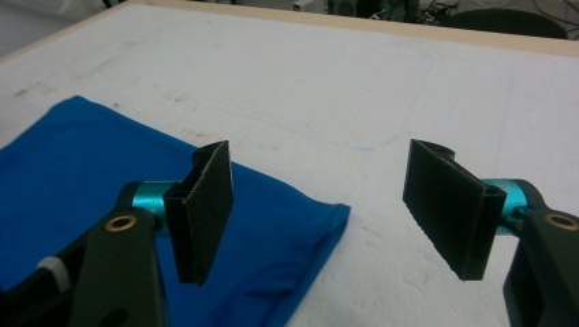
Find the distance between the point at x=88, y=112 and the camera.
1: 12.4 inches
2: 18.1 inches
1: 12.4 inches
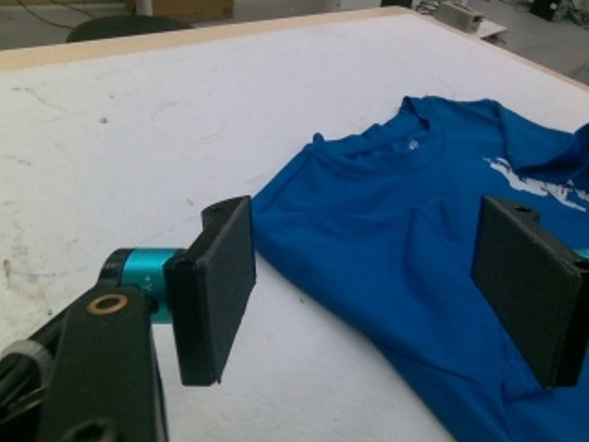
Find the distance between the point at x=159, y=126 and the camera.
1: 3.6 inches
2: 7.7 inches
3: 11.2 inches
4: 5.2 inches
3: 11.2 inches
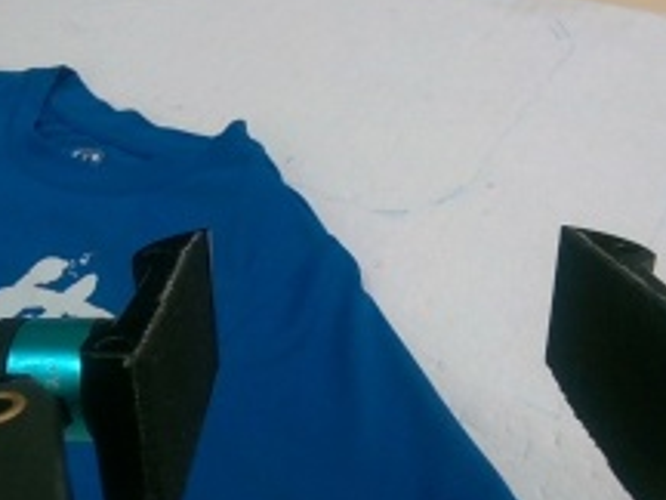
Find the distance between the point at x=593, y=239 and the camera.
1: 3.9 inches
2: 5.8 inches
1: 3.9 inches
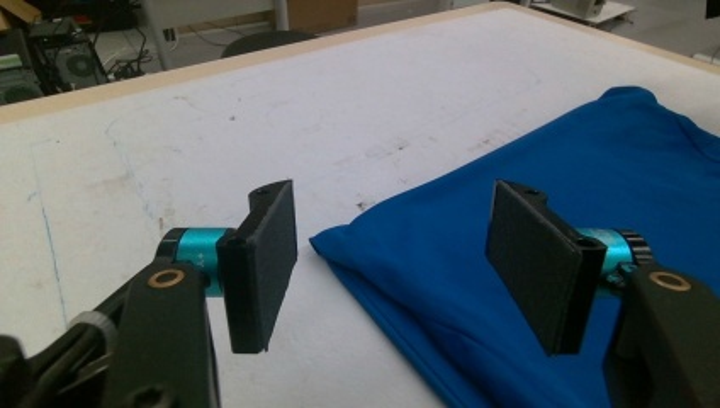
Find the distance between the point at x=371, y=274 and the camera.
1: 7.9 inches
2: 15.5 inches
1: 7.9 inches
